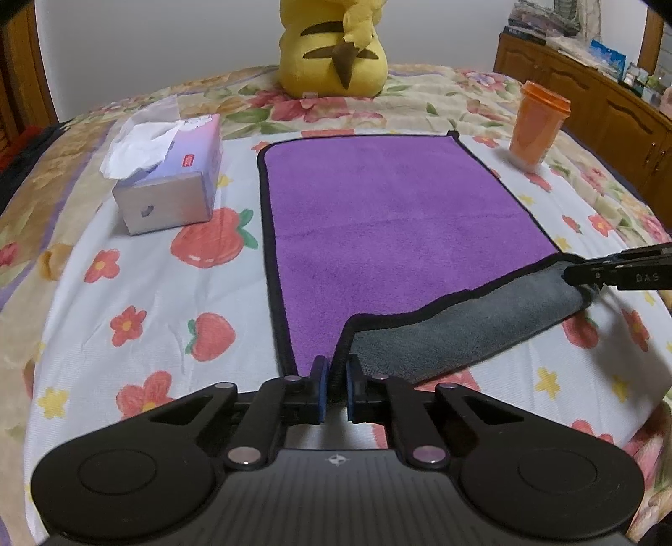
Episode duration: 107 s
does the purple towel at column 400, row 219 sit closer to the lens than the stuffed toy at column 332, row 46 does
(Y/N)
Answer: Y
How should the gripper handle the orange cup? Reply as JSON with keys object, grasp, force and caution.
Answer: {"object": "orange cup", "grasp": "close around the sides of the body", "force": "light", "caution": "keep it upright in case there is something inside"}
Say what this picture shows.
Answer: A black robot gripper is at the edge of a purple cloth with a folded-over grey corner, laid on a strawberry-print sheet, while a second black gripper reaches in from the right.
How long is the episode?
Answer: The episode is 107 s long.
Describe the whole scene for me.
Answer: A purple cloth with black edging lies on a white sheet printed with strawberries and flowers, over a larger floral cover, and its near edge is folded to show a grey underside. A tissue box sits to the left, an orange cup to the upper right and a yellow plush toy at the back. Two black grippers are at the cloth, and a wooden cabinet with clutter on top stands in the back right.
